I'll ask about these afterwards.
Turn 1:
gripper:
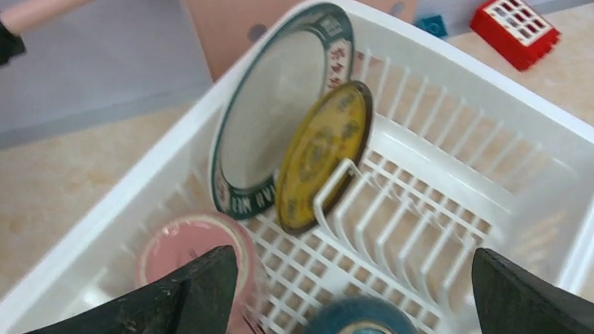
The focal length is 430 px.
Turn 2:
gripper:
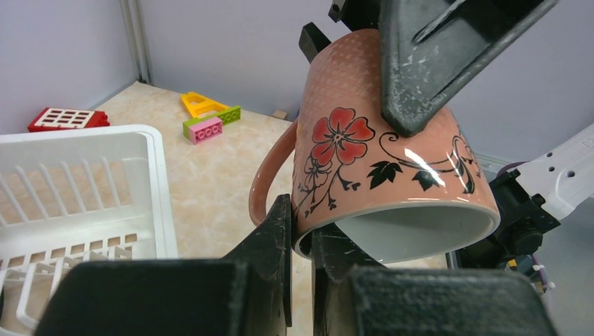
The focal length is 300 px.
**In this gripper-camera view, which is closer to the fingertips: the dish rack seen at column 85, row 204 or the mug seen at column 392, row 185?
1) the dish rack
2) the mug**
2)

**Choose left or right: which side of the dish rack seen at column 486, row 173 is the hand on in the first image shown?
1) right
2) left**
2)

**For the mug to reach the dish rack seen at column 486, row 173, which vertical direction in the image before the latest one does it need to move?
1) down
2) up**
2)

